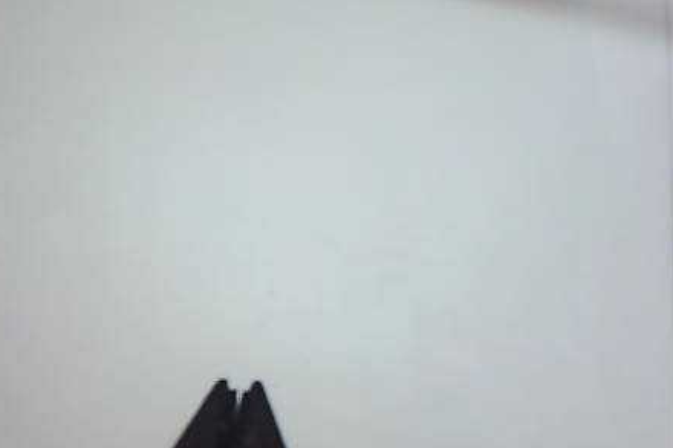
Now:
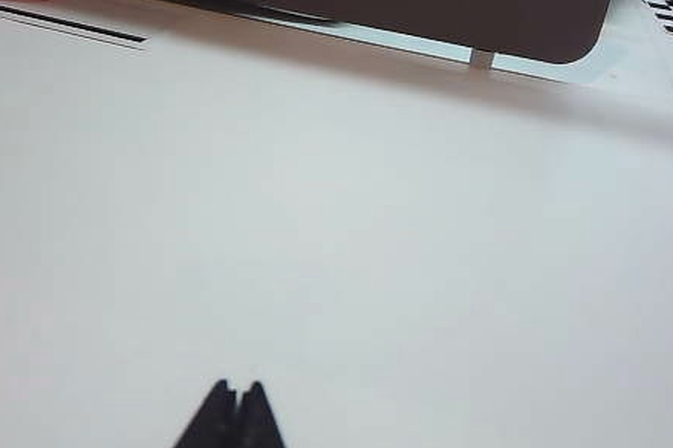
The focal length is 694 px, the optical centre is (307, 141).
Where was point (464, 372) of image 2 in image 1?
[419, 287]
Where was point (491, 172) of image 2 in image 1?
[468, 81]
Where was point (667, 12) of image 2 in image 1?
out of view
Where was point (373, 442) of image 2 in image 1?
[353, 346]
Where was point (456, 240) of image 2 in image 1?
[428, 164]
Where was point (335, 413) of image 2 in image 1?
[329, 326]
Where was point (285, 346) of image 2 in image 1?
[295, 274]
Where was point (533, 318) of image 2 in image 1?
[477, 236]
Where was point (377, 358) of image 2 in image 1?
[359, 280]
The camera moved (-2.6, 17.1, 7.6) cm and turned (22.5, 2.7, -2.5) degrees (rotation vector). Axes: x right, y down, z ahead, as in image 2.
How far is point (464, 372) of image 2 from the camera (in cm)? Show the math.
Match in image 1: (419, 287)
Lens distortion: small
With the camera's turn undone = (419, 287) rotated by (-22.5, -2.7, 2.5) degrees = (389, 619)
Shift in y = 619 − 372 = 247 px
Pixels from centre = 619 − 141 = 478 px
Depth = (focal length × move down − pixels from centre × move ahead) / shift = (694 × 17.1 − 478 × 7.6) / 247 = (11867.4 − 3632.8) / 247 = 8234.6 / 247 = 33.3 cm
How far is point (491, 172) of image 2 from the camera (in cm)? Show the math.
Match in image 1: (468, 81)
Lens distortion: small
With the camera's turn undone = (468, 81) rotated by (-22.5, -2.7, 2.5) degrees = (437, 367)
Shift in y = 367 − 172 = 195 px
Pixels from centre = 367 − 141 = 226 px
Depth = (focal length × move down − pixels from centre × move ahead) / shift = (694 × 17.1 − 226 × 7.6) / 195 = (11867.4 − 1717.6) / 195 = 10149.8 / 195 = 52.1 cm
